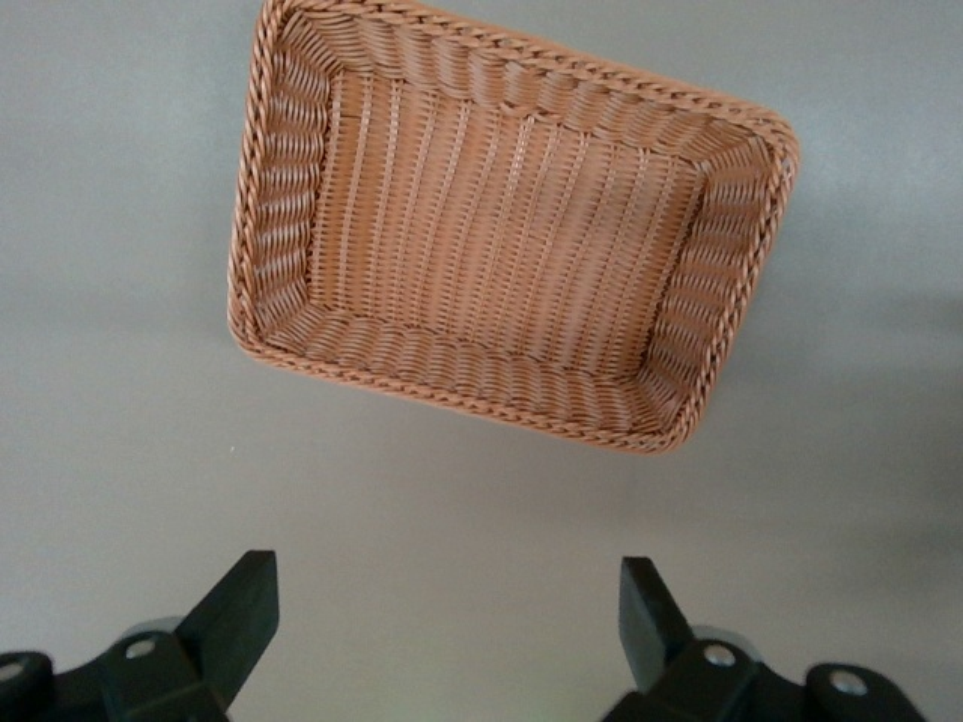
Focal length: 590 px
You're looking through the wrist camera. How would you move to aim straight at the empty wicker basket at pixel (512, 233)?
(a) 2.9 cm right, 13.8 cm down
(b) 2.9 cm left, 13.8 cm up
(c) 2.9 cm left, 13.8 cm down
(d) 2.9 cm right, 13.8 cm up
d
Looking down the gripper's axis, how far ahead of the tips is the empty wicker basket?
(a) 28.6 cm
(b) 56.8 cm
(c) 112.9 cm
a
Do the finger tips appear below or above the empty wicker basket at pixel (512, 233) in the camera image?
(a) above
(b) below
b
